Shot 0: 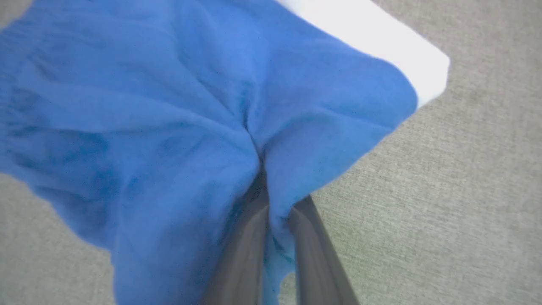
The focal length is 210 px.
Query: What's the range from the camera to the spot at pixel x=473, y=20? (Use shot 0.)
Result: 12.6 cm.
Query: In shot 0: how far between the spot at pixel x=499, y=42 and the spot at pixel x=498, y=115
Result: 5.0 cm.
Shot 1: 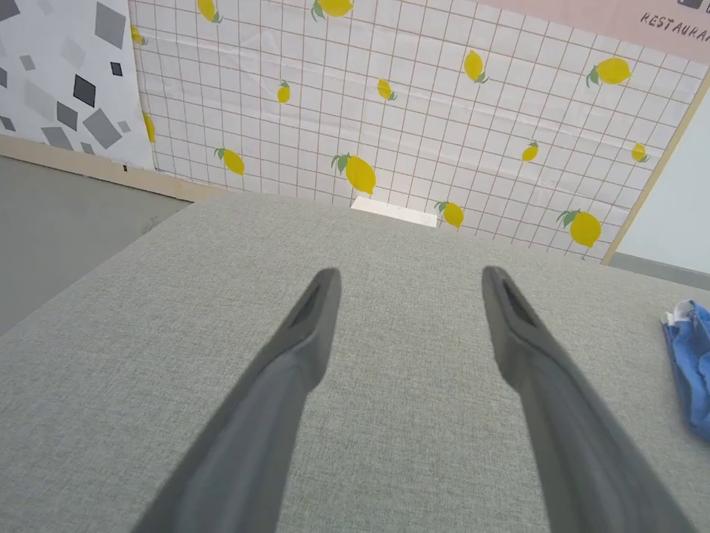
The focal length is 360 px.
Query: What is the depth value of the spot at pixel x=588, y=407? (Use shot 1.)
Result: 6.9 cm.
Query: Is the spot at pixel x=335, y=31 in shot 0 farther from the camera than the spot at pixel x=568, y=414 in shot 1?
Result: Yes.
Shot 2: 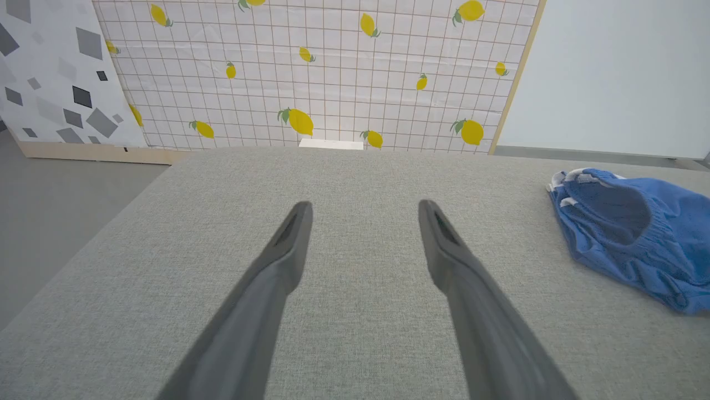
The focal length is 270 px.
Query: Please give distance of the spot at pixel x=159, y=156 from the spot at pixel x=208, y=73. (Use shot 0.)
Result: 5.4 cm.
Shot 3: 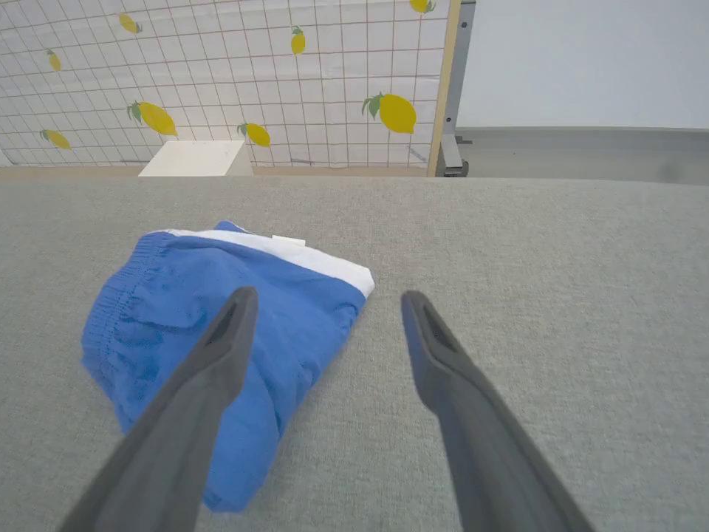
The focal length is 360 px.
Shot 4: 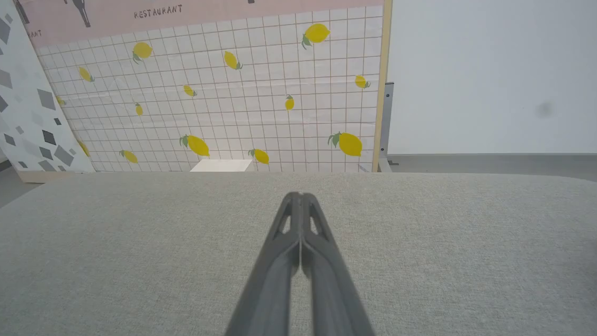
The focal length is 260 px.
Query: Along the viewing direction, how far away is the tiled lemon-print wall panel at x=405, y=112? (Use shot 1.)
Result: 81.5 cm.
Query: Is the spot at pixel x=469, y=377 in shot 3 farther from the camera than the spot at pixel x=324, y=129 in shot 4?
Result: No.
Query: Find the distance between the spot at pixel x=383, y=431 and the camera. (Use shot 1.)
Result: 21.0 cm.
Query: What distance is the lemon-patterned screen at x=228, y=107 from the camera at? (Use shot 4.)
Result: 93.0 cm.
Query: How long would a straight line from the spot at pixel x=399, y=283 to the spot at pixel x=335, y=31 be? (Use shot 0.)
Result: 14.9 cm.
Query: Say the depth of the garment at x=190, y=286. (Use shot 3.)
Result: 19.6 cm.
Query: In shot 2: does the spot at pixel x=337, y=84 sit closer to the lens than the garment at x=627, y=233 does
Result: No.
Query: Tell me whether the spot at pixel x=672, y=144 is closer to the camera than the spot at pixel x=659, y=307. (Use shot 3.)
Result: No.
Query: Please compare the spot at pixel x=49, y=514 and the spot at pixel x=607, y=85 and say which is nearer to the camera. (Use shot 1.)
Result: The spot at pixel x=49, y=514.
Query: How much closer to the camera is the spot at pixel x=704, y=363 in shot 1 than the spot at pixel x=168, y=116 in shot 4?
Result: 73.8 cm.
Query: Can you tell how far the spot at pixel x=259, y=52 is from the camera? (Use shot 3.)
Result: 73.5 cm.
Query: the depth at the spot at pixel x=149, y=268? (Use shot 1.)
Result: 32.4 cm.
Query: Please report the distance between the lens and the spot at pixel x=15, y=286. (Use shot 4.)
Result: 26.1 cm.
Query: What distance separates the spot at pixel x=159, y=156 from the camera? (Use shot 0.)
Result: 10.9 cm.
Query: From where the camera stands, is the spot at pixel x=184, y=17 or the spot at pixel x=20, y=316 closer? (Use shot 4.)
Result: The spot at pixel x=20, y=316.
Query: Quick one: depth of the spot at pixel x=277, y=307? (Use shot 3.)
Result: 21.1 cm.
